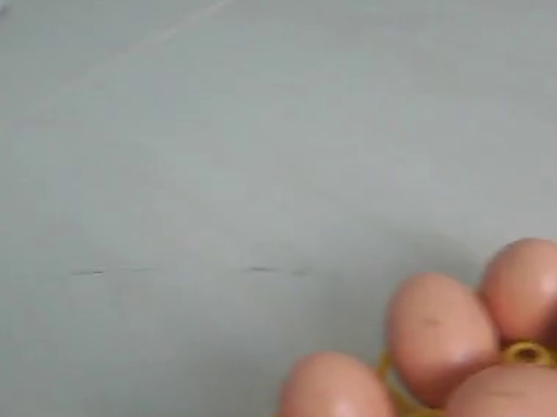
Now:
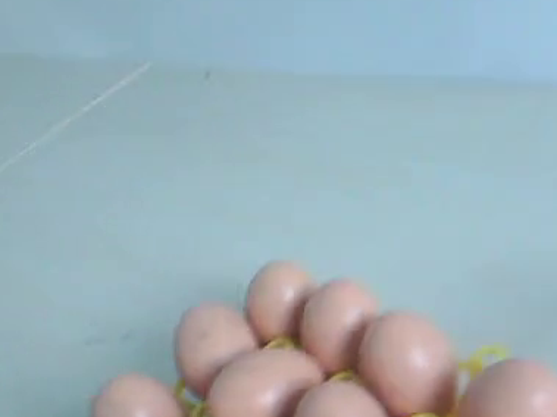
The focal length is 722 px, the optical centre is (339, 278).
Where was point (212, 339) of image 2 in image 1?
[443, 330]
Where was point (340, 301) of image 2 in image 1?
out of view
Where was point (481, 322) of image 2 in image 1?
out of view
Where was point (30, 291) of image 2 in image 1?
[196, 193]
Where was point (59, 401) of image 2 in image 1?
[222, 338]
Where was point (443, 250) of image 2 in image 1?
out of view
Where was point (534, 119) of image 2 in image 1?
out of view
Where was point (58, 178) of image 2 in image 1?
[234, 62]
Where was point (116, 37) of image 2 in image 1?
out of view
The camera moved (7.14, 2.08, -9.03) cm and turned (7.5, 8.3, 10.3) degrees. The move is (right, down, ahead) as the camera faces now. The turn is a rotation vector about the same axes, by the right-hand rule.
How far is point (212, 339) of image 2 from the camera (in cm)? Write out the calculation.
Match in image 1: (443, 330)
Lens distortion: small
Without the rotation = (443, 330) rotated by (-7.5, -8.3, -10.3) degrees = (355, 415)
Shift in x = 355 - 212 = 143 px
Pixels from centre = 355 - 339 = 16 px
Depth = (focal length * move right - pixels from centre * move ahead) / shift = (722 * 7.14 - 16 * (-9.03)) / 143 = (5155.08 - (-144.48)) / 143 = 5299.56 / 143 = 37.1 cm
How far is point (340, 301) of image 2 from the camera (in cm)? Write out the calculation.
Match in image 1: out of view, so can't triangulate
Estimated depth ~ 35.5 cm
